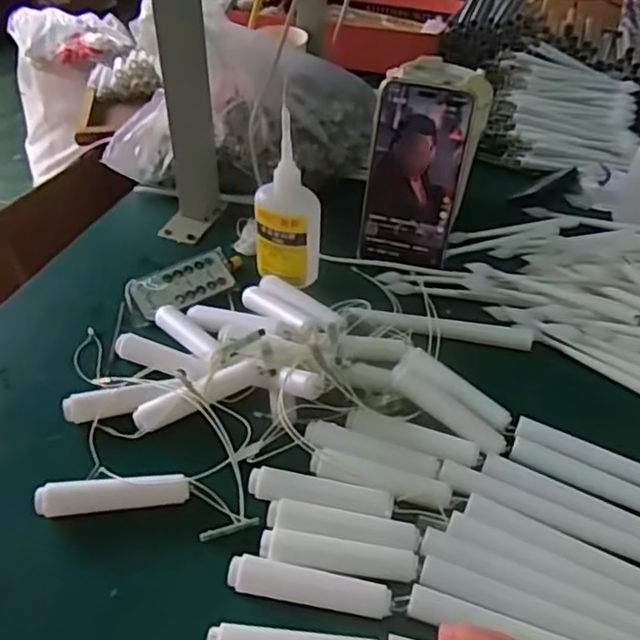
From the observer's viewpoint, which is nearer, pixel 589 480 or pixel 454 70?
pixel 589 480

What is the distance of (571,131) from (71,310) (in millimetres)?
587

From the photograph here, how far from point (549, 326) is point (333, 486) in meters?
0.23

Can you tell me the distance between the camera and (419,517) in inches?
15.36

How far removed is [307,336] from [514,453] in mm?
166

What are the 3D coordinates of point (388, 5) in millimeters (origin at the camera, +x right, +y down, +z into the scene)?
(115, -531, 1077)

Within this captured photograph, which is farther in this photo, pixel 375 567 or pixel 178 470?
pixel 178 470

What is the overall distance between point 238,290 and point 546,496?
29.7cm

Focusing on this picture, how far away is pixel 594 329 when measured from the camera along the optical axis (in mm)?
512

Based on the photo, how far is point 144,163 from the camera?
2.144 feet

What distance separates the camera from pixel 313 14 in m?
0.82

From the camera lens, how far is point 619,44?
0.94 meters

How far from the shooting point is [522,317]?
1.734 ft

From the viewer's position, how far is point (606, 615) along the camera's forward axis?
0.36 m

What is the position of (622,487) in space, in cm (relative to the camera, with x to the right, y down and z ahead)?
(19.7, 10.9, 41.4)

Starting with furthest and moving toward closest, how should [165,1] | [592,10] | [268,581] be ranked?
1. [592,10]
2. [165,1]
3. [268,581]

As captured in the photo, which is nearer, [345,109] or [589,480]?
[589,480]

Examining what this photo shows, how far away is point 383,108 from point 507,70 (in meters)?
0.39

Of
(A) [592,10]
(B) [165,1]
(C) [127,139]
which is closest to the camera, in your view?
(B) [165,1]

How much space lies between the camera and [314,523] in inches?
15.01

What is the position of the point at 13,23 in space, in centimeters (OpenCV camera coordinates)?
(-76.1, -73.6, 157.8)

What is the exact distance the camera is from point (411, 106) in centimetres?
51.8

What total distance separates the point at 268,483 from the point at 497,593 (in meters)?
0.15
